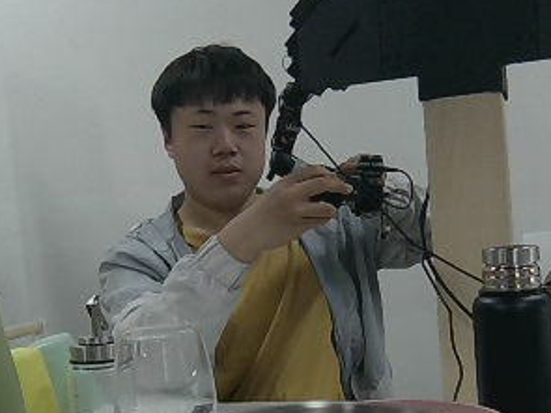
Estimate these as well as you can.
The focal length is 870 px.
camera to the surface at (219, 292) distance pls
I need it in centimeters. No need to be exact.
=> Roughly 114 centimeters from the viewpoint.
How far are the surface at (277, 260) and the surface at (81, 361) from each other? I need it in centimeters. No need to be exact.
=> The distance is about 63 centimeters.
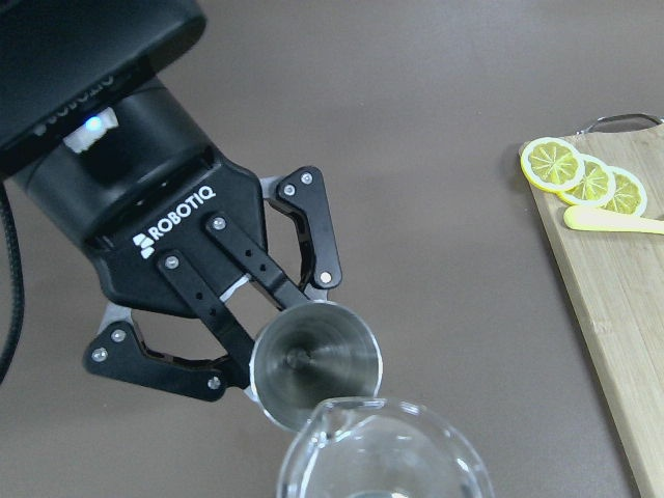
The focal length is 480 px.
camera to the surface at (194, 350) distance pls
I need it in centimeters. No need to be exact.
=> Roughly 40 centimeters from the viewpoint.
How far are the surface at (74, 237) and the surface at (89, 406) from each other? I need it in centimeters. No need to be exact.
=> The distance is about 27 centimeters.
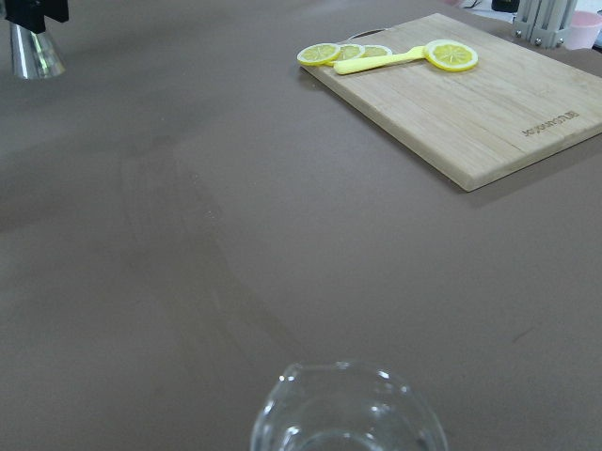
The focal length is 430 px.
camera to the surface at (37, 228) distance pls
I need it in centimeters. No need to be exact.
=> Roughly 39 centimeters from the viewpoint.
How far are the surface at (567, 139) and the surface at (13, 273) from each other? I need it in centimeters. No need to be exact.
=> The distance is about 50 centimeters.
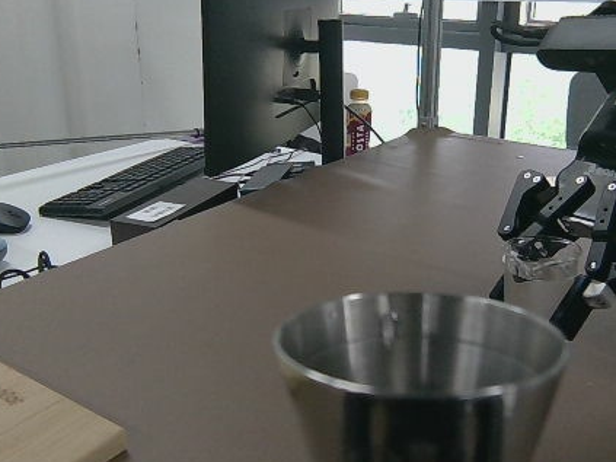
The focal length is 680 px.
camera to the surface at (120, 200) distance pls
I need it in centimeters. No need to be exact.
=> Roughly 120 centimeters from the viewpoint.
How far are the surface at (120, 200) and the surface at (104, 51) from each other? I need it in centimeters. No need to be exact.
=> The distance is about 140 centimeters.
